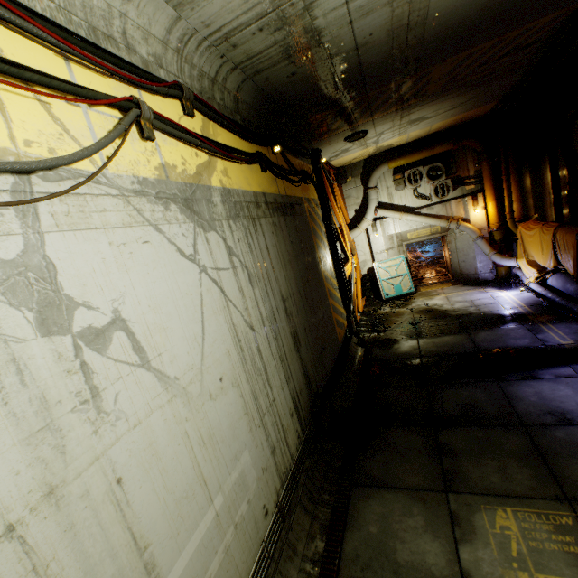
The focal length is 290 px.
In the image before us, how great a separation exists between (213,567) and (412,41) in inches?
317

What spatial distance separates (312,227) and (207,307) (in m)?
5.60

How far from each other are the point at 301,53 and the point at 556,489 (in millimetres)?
7570

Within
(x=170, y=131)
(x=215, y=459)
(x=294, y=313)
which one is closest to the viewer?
(x=215, y=459)

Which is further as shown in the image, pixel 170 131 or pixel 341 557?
pixel 341 557

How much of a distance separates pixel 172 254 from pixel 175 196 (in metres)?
0.71

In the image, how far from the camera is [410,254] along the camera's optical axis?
82.6ft

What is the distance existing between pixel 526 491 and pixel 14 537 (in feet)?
19.1

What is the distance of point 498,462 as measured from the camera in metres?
4.75

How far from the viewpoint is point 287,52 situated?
4504 mm

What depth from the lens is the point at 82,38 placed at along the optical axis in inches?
95.7

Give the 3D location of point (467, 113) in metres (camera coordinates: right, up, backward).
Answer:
(6.89, 6.79, -11.16)

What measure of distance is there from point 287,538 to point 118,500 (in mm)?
3037

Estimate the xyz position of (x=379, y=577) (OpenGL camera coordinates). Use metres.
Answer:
(1.16, -3.68, -3.69)

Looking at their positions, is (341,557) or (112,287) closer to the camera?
(112,287)

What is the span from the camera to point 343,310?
1005 cm

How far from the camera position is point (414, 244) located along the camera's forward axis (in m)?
28.6

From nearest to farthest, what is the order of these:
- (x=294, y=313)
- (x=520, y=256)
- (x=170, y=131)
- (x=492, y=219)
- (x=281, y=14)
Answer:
1. (x=170, y=131)
2. (x=281, y=14)
3. (x=294, y=313)
4. (x=520, y=256)
5. (x=492, y=219)

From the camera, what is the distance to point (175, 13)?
3244 millimetres

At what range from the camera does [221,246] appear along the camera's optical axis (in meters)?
3.94

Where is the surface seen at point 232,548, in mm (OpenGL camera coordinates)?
(-601, -2764, -3076)

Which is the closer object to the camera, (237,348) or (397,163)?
(237,348)

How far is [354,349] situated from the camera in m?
9.95
